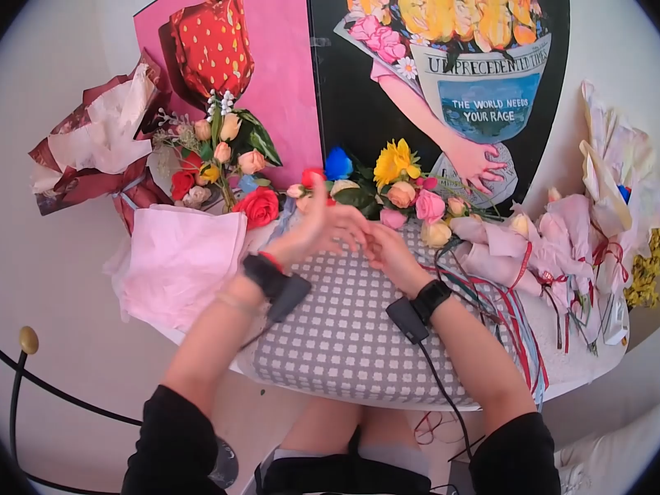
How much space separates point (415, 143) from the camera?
430mm

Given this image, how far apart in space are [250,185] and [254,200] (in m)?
0.06

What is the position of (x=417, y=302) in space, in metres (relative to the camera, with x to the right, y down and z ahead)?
(0.124, 0.079, 0.338)

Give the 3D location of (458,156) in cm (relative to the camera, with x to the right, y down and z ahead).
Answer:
(25.1, -17.6, 42.6)

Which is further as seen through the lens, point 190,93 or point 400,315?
point 190,93

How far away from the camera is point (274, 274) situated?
31.9cm

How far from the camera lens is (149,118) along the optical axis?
0.34m

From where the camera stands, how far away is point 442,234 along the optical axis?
16.71 inches

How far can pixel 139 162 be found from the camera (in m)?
0.38

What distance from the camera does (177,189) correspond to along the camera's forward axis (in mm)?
490

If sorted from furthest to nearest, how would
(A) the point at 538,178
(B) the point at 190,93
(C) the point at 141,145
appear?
(B) the point at 190,93 > (A) the point at 538,178 > (C) the point at 141,145

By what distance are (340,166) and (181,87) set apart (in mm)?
418

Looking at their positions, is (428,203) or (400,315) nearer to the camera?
(400,315)

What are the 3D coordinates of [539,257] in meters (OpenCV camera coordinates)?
(0.348, 0.019, 0.313)

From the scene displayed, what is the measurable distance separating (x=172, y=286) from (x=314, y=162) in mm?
381

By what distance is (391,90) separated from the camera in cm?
36.3

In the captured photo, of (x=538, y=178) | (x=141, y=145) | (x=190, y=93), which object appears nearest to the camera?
(x=141, y=145)

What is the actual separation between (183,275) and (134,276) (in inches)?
5.98

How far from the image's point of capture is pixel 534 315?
0.33 metres

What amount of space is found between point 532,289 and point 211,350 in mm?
508

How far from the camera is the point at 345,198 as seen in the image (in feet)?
1.54

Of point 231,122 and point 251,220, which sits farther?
point 251,220

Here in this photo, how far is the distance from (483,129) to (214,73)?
0.54 m
